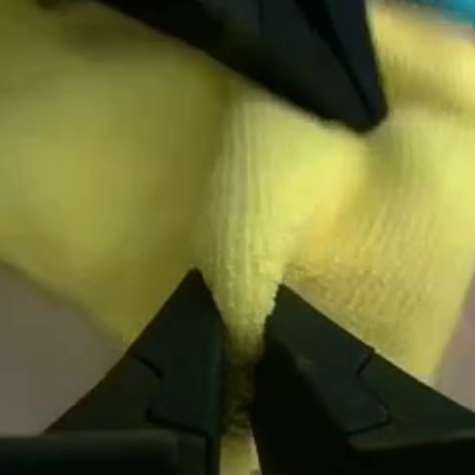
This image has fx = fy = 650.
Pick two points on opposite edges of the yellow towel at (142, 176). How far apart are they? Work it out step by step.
True size ≈ 6.7 cm
Opposite edges: (124, 339), (159, 37)
Size in pixels = √((159 - 124)² + (339 - 37)²) = 304 px
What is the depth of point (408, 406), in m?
0.064
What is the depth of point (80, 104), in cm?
13.3
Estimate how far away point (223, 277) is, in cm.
9.2
